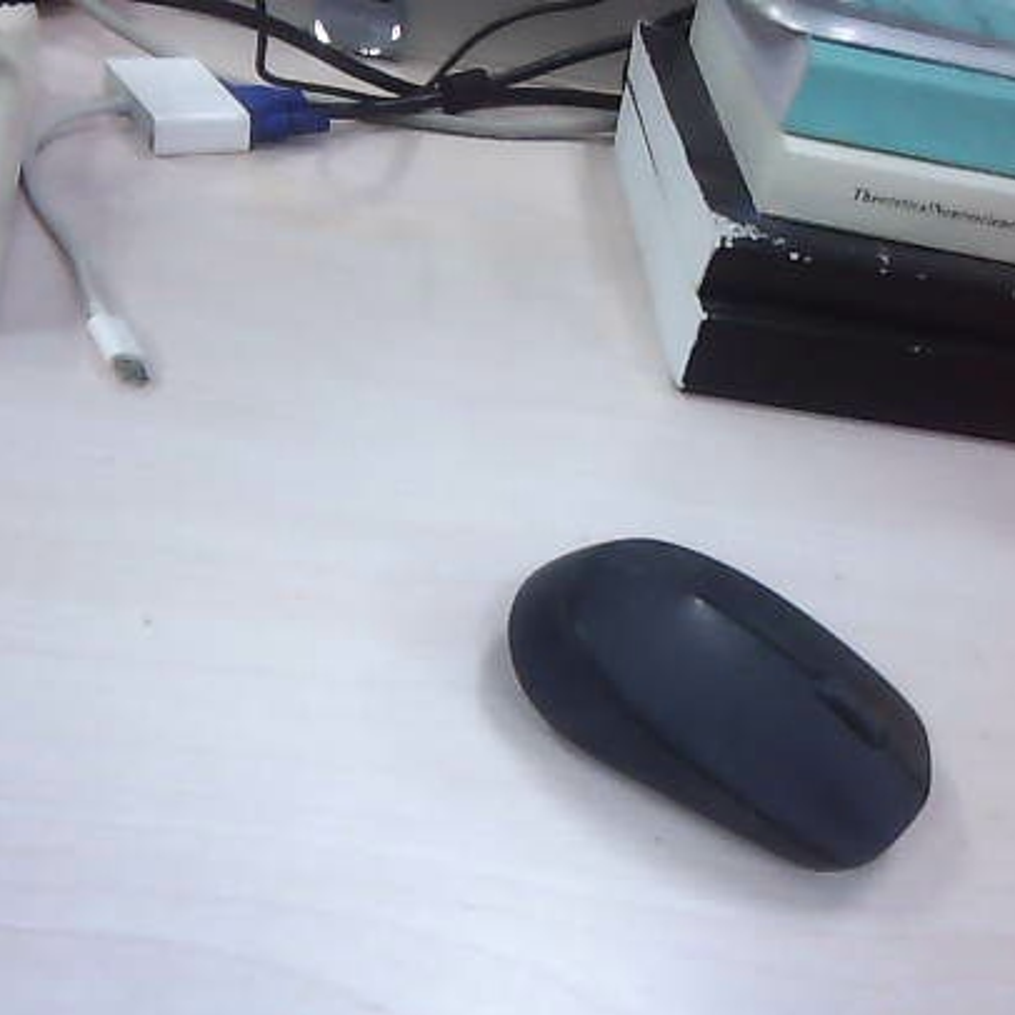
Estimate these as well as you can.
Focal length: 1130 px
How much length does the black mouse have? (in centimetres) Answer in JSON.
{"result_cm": 9.3}

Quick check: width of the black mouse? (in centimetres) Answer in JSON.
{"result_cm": 5.1}

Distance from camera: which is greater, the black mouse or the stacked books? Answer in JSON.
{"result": "stacked books"}

